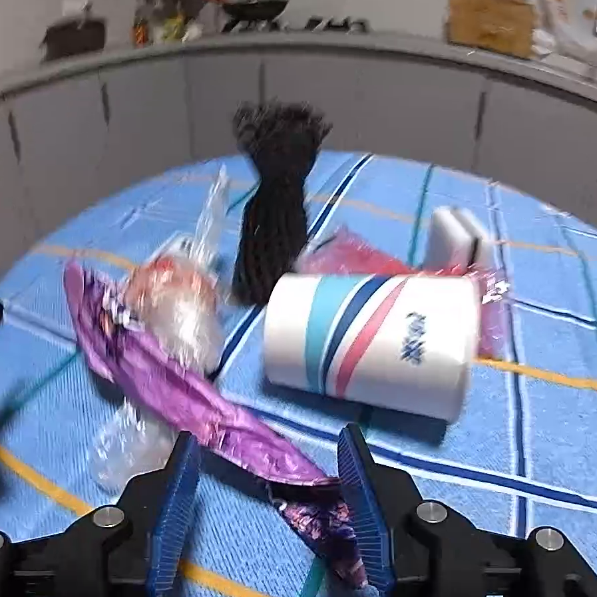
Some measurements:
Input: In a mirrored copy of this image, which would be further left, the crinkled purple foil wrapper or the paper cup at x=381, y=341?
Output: the paper cup
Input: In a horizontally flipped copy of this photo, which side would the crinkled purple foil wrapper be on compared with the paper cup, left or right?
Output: right
